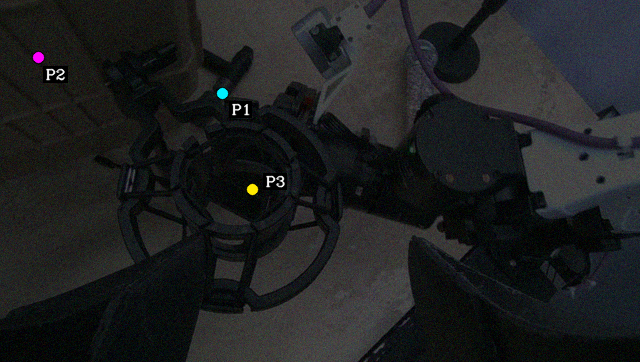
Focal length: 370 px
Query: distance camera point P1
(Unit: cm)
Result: 47.5 centimetres or so.
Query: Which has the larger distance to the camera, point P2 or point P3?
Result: I'd go with point P3.
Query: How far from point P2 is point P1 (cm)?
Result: They're about 31.6 centimetres apart.
